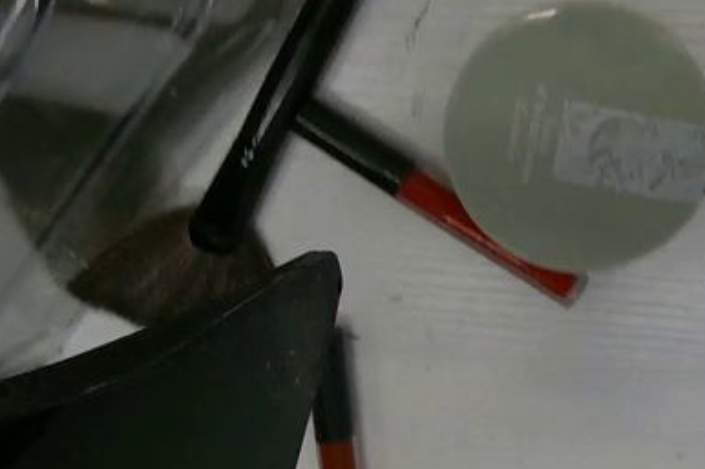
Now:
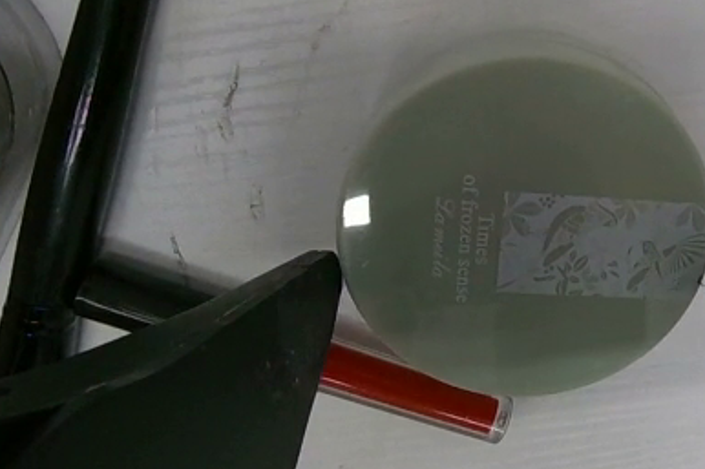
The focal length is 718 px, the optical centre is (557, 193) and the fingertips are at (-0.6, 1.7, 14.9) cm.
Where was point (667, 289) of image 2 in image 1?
[679, 192]
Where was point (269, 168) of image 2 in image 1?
[432, 75]
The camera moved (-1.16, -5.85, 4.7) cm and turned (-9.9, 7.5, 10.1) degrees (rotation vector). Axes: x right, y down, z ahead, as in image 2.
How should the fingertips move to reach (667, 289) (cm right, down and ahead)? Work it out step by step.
Same point in image 1: (679, 192)
Lens distortion: small
Without the rotation = (679, 192) rotated by (9.9, -7.5, -10.1) degrees = (572, 55)
Parallax in y = 55 - 289 = -234 px
Pixels from centre = 55 - 193 = -138 px
Depth = (focal length × move down - pixels from centre × move ahead) / parallax = (718 × (-5.85) - (-138) × 4.7) / (-234) = (-4200.3 - (-648.6)) / (-234) = -3551.7 / (-234) = 15.2 cm
Right of the camera = (x - centre x) × depth / focal length = (667 - 557) × 15.2 / 718 = 2.3 cm
Down from the camera = (y - centre y) × depth / focal length = (289 - 193) × 15.2 / 718 = 2.0 cm
Offset = (right, down, depth) - fingertips = (2.3, 2.0, 15.2) - (-0.6, 1.7, 14.9) = (2.9, 0.3, 0.3) cm
Between the fingers? maybe
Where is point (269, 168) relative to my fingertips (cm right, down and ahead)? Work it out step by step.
Same point in image 1: (432, 75)
Lens distortion: small
Without the rotation = (432, 75) rotated by (9.9, -7.5, -10.1) degrees = (293, -29)
Parallax in y = -29 - 168 = -197 px
Pixels from centre = -29 - 193 = -222 px
Depth = (focal length × move down - pixels from centre × move ahead) / parallax = (718 × (-5.85) - (-222) × 4.7) / (-197) = (-4200.3 - (-1043.4)) / (-197) = -3156.9 / (-197) = 16.0 cm
Right of the camera = (x - centre x) × depth / focal length = (269 - 557) × 16.0 / 718 = -6.4 cm
Down from the camera = (y - centre y) × depth / focal length = (168 - 193) × 16.0 / 718 = -0.6 cm
Offset = (right, down, depth) - fingertips = (-6.4, -0.6, 16.0) - (-0.6, 1.7, 14.9) = (-5.8, -2.3, 1.1) cm
Between the fingers? no
